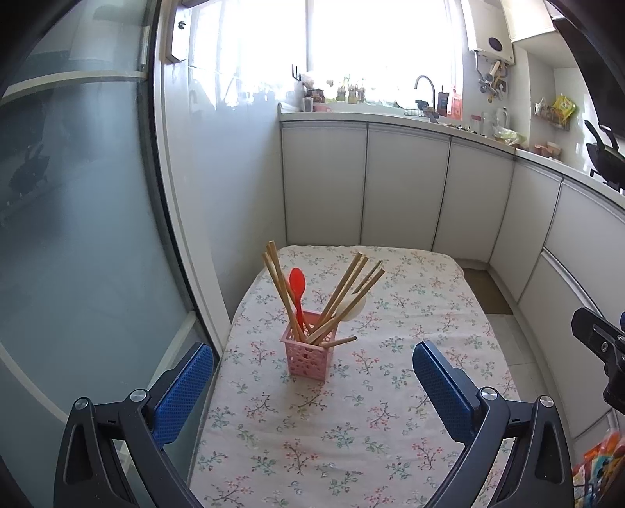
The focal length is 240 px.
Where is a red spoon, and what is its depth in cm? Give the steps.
Pixel: (296, 277)
Edge pixels: (297, 268), (297, 321)
Apparent span = 321 − 268 = 53 px
Real span ≈ 8.8 cm
Distance = focal length × real span / apparent span = 240 × 8.8 / 53 = 39.8 cm
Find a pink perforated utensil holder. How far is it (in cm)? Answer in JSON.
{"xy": [309, 360], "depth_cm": 37.3}
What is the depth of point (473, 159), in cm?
88.4
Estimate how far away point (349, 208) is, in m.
1.158
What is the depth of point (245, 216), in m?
0.790
